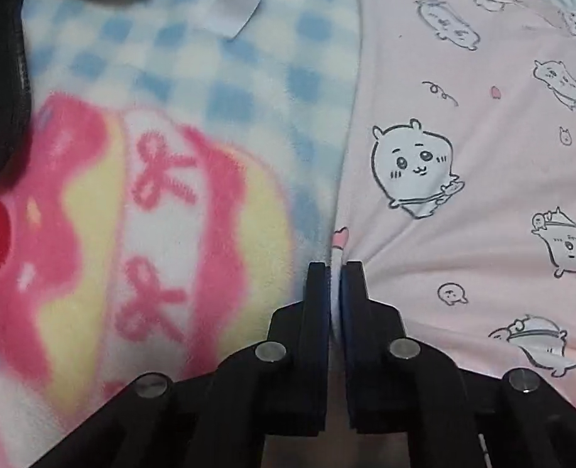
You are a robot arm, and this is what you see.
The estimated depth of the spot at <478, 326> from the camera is 5 inches.
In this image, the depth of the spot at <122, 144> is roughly 4 inches.
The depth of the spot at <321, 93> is 5 inches.
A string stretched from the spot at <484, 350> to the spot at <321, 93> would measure 4 inches.
